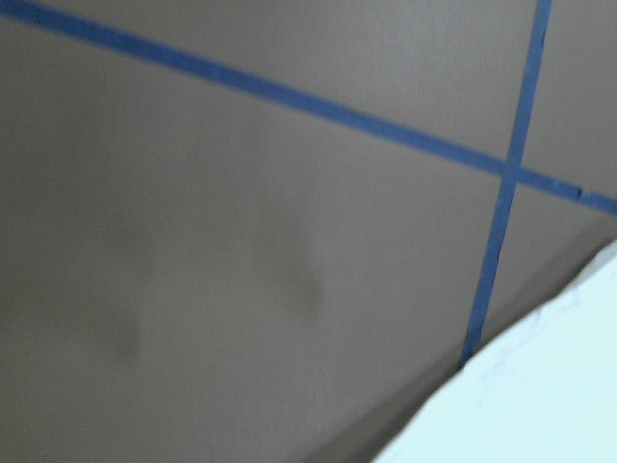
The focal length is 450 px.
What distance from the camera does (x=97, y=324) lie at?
19.5 centimetres

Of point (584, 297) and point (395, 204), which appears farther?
point (584, 297)

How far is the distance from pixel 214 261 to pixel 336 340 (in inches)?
2.87

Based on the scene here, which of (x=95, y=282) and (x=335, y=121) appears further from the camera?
(x=335, y=121)

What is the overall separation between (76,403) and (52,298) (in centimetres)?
4.7

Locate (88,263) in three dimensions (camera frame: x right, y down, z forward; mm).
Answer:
(-96, 13, 195)

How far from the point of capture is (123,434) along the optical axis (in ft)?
0.65

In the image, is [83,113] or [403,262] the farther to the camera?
[403,262]

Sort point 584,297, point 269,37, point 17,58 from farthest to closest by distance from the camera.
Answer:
1. point 584,297
2. point 269,37
3. point 17,58

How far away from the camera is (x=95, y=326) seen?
0.640 ft

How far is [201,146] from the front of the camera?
0.689ft

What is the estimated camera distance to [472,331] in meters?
0.25

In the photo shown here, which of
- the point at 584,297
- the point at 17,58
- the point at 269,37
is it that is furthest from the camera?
the point at 584,297

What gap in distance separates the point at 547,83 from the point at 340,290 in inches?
6.93

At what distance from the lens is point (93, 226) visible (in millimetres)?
197

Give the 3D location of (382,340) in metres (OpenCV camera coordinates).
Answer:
(0.038, 0.055, 0.233)

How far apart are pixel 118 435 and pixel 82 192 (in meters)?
0.11

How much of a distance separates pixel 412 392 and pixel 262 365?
8.2 centimetres

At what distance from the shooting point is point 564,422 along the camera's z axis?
255 mm

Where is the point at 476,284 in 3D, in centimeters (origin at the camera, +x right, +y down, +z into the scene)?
(9.2, 2.8, 24.7)

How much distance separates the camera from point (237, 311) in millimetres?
213

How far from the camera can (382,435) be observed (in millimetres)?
230
